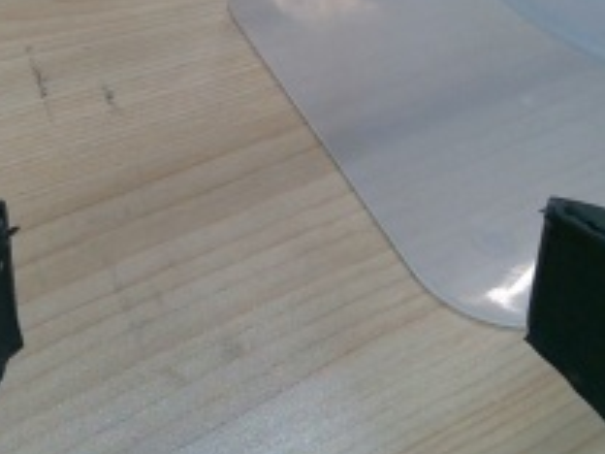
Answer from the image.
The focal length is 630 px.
<question>Tell me the distance between the camera and the surface at (x=228, y=45). Report lengths in m. No need to be exact. Format: JSON</question>
<answer>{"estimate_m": 0.23}</answer>
<question>Tell me the distance between the camera and the surface at (x=216, y=304). Report lengths in m. No need to be exact. Format: JSON</question>
<answer>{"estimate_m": 0.17}</answer>
<question>Tell me the distance between the camera and the surface at (x=274, y=21). Report lengths in m. No need to be exact. Format: JSON</question>
<answer>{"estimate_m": 0.23}</answer>
<question>Tell me the distance between the camera and the surface at (x=594, y=423). Report lengths in m. No need to be exact. Format: JSON</question>
<answer>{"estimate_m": 0.17}</answer>
<question>Tell me the distance between the camera and the surface at (x=109, y=216). Report lengths in m. No need to be exact. Format: JSON</question>
<answer>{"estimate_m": 0.18}</answer>
<question>Tell me the distance between the camera and the surface at (x=373, y=173). Report lengths in m. No need to be exact. Format: JSON</question>
<answer>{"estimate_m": 0.20}</answer>
<question>I want to know how far the surface at (x=33, y=266) is from the camera. Report lengths in m. No need to be exact. Format: JSON</question>
<answer>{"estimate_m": 0.17}</answer>
